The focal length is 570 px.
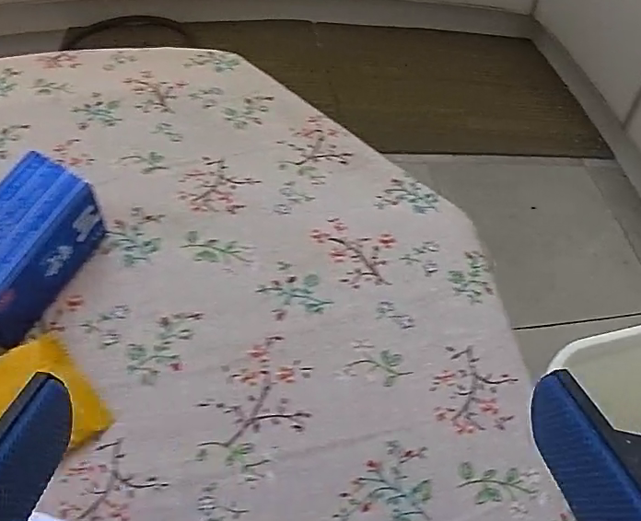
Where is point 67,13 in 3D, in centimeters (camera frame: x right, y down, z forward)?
(-48.4, -46.8, 93.8)

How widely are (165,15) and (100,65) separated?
0.617m

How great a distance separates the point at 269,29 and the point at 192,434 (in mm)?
913

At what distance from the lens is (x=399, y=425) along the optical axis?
0.291 meters

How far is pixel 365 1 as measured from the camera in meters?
1.012

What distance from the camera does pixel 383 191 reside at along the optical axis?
1.341ft

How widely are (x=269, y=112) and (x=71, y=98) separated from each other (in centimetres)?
16.3

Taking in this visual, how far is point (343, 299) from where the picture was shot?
0.339 m

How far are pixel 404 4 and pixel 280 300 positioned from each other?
0.885m

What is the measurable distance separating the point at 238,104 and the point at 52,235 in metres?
0.205

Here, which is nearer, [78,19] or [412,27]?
[78,19]

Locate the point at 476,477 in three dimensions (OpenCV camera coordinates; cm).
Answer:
(8.1, 11.4, 27.4)

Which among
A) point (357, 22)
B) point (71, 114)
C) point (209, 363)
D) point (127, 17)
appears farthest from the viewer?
point (357, 22)

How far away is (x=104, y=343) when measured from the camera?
0.985ft

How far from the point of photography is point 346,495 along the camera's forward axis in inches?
10.42

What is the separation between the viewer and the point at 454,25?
1072 millimetres

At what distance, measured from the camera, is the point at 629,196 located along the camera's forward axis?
2.757 feet

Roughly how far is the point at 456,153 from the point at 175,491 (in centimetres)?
71.6

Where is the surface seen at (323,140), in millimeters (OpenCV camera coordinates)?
(3, -94, 438)

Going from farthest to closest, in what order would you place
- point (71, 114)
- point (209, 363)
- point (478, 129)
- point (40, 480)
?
point (478, 129) → point (71, 114) → point (209, 363) → point (40, 480)

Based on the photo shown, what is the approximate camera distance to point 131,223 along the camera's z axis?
0.354 metres

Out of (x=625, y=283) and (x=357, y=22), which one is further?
(x=357, y=22)

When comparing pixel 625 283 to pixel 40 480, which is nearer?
pixel 40 480
